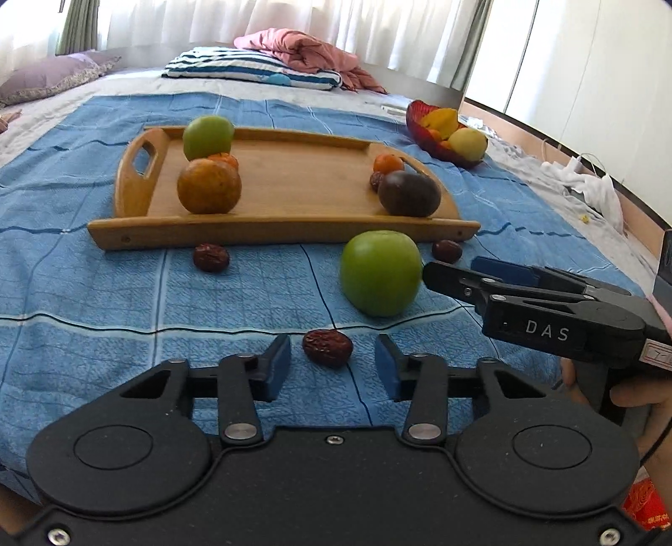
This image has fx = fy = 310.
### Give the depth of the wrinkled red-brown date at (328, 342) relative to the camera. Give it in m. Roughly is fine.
about 0.17 m

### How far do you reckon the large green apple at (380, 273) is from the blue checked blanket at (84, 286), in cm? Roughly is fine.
about 20 cm

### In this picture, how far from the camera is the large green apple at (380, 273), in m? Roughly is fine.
about 0.19 m

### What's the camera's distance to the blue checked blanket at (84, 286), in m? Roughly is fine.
about 0.16 m

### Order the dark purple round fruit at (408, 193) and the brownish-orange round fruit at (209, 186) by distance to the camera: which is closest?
the brownish-orange round fruit

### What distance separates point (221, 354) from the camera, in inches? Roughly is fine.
about 6 in

